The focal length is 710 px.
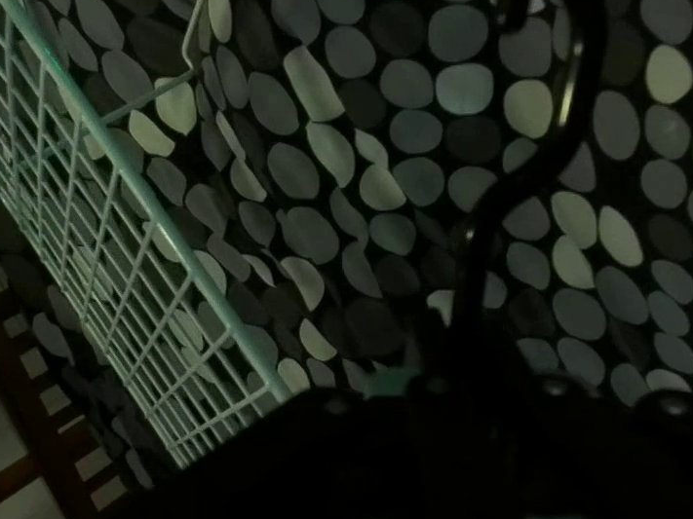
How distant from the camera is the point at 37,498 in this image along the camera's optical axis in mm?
1714

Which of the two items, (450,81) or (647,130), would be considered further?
(450,81)

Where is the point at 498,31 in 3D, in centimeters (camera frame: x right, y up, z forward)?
(7.1, 10.7, 34.1)

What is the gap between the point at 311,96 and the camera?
1.378 ft

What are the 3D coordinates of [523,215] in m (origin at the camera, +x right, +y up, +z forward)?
(0.092, 0.023, 0.377)

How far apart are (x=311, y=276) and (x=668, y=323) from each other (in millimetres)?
267

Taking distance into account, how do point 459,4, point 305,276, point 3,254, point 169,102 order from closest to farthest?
point 459,4, point 305,276, point 169,102, point 3,254

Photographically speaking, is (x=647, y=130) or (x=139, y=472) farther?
(x=139, y=472)

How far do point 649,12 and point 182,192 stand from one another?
1.512 feet

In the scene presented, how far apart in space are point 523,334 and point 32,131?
0.28 m

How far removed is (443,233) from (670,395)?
11.44 inches

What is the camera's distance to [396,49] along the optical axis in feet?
1.21

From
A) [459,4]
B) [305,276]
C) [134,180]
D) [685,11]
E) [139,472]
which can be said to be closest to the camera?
[685,11]

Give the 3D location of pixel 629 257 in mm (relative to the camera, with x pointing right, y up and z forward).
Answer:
(126, 1, 324)

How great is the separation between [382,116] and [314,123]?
53mm

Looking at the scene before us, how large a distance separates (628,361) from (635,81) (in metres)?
0.15

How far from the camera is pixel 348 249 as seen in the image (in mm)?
474

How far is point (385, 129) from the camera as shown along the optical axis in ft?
1.31

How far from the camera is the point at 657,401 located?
124 millimetres

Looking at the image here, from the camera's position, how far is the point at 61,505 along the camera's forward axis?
145.3 cm

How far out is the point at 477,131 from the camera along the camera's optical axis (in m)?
0.37

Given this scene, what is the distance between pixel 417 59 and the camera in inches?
14.39

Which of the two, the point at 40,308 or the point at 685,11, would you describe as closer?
the point at 685,11
